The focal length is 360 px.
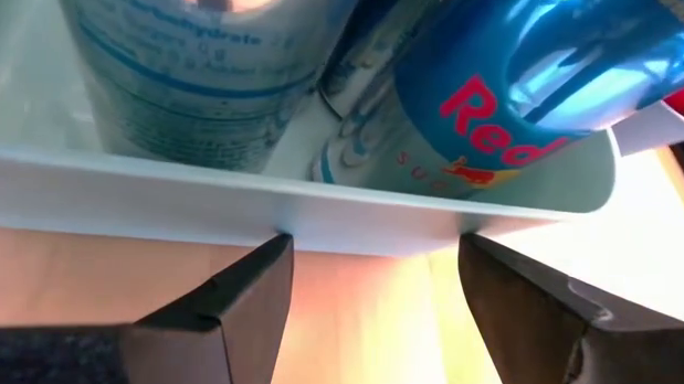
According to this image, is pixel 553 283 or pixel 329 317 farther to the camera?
pixel 329 317

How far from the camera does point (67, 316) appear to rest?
0.106m

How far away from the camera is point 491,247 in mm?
96

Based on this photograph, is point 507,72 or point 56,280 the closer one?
point 507,72

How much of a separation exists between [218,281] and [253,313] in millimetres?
10

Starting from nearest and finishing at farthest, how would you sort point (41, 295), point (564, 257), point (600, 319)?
point (600, 319) → point (41, 295) → point (564, 257)

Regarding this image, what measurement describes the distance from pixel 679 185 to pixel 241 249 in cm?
36.8

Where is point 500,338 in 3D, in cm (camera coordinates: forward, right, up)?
(8.4, 3.7, -3.4)

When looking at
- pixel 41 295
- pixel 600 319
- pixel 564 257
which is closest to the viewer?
pixel 600 319

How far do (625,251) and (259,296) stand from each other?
0.259 m

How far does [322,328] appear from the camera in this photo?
134 mm

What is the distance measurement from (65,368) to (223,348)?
24mm

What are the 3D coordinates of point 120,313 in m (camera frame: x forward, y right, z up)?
(0.111, -0.069, -0.038)

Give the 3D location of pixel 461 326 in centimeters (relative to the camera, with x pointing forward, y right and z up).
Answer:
(15.9, 5.3, -5.9)

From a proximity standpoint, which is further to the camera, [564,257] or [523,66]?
[564,257]

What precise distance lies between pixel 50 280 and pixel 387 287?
117 mm

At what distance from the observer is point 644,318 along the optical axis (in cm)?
6.2

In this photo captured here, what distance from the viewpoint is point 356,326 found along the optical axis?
140 mm

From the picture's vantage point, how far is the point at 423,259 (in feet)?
0.547

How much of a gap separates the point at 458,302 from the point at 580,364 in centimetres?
10.6

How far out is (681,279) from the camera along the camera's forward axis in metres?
0.244

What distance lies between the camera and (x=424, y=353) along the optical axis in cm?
14.6

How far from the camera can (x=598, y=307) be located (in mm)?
66
